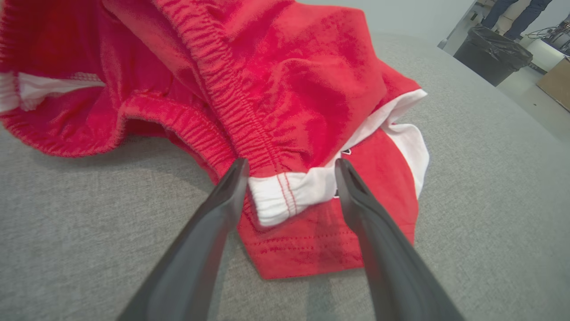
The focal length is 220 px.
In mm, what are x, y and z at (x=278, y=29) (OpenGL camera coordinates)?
(-4, 72, -127)

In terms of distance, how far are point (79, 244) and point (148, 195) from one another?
3.7cm

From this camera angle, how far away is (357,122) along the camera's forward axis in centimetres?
12.1

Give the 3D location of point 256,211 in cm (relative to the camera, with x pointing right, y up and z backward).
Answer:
(-1.4, -2.9, -10.7)

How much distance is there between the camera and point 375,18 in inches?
29.48

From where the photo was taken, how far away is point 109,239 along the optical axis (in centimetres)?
10.4

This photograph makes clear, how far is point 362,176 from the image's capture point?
0.142 metres

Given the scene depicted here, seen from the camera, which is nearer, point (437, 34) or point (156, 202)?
point (156, 202)

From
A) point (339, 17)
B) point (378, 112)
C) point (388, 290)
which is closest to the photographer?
point (388, 290)

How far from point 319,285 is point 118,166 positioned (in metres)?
0.133

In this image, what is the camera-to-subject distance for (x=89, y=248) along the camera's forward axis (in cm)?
10.0

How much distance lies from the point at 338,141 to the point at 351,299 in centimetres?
8.6

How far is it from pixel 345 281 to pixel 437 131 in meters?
0.195

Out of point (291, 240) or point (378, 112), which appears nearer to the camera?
point (291, 240)

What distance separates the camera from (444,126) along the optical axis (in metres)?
0.241

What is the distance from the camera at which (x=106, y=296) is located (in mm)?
91

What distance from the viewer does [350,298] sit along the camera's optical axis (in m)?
0.116

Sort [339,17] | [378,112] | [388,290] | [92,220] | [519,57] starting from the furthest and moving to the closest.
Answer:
[519,57]
[378,112]
[339,17]
[92,220]
[388,290]

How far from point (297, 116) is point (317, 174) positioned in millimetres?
34

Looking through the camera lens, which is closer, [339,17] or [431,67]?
[339,17]

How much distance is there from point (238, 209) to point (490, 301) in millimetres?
184

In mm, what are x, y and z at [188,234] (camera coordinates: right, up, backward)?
(-30, -25, -66)

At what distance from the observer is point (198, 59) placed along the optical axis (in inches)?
3.89
